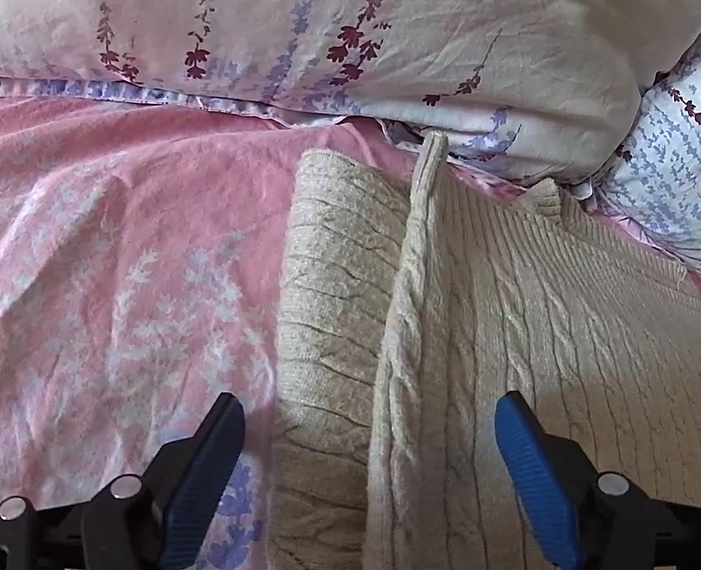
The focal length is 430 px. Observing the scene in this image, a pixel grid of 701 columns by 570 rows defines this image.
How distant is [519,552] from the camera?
113mm

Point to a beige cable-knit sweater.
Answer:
[515, 341]

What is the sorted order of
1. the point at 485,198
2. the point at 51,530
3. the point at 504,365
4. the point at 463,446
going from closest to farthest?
the point at 51,530 → the point at 463,446 → the point at 504,365 → the point at 485,198

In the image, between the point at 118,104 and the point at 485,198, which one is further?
the point at 485,198

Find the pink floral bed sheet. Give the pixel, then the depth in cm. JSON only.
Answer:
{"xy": [25, 270], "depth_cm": 11.8}

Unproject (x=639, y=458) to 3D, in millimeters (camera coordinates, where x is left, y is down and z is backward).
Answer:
(-120, 72, -139)

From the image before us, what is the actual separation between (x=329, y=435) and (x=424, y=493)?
0.03 metres

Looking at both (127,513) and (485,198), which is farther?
(485,198)

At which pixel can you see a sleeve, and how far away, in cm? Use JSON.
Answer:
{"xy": [333, 369], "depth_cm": 12.4}

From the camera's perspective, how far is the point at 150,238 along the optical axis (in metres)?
0.15

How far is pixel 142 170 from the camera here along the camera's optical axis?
159 mm

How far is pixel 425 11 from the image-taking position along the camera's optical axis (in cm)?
14.6

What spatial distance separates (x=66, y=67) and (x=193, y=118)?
71mm

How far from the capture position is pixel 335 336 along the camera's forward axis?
0.13m

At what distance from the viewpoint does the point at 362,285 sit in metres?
0.14

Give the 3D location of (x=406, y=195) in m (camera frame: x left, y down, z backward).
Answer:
(-0.024, -0.038, -0.181)

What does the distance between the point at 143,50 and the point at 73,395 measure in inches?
5.30

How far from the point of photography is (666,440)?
0.497ft

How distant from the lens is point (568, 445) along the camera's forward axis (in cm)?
8.5

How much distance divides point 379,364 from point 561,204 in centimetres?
19.5
